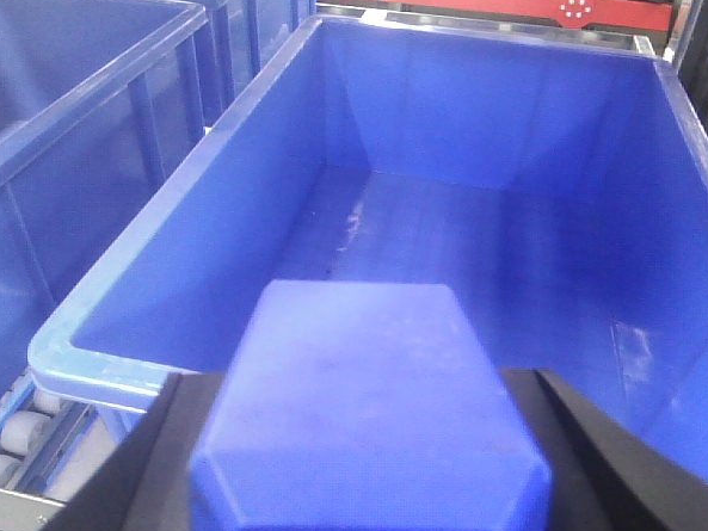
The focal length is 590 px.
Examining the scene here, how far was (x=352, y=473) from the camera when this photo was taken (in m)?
0.07

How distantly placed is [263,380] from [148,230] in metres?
0.28

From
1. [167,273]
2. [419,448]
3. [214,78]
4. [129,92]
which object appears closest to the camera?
[419,448]

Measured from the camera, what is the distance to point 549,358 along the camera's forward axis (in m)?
0.48

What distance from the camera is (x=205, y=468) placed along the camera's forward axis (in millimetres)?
65

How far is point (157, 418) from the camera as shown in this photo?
0.09 metres

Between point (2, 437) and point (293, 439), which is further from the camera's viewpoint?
point (2, 437)

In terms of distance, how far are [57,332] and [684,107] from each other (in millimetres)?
481

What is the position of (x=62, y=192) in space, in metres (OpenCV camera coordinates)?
(-0.223, -0.056, 0.455)

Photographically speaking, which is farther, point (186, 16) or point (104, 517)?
point (186, 16)

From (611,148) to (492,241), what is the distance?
0.15m

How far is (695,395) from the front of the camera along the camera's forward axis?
358 millimetres

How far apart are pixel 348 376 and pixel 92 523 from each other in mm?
37

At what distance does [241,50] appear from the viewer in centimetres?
75.2

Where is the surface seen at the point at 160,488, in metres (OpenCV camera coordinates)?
(-0.025, 0.029, 0.078)

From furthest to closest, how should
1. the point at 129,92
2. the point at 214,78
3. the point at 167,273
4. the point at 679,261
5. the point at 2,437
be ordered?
1. the point at 214,78
2. the point at 129,92
3. the point at 2,437
4. the point at 679,261
5. the point at 167,273

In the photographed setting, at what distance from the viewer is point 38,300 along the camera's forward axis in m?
0.46

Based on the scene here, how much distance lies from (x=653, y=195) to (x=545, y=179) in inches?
6.55

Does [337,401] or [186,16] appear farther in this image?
[186,16]

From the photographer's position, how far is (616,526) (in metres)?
0.07

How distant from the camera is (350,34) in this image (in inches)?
23.56

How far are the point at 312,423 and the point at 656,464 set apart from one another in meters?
0.05

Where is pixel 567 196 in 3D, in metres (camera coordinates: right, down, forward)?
(0.234, -0.076, 0.643)
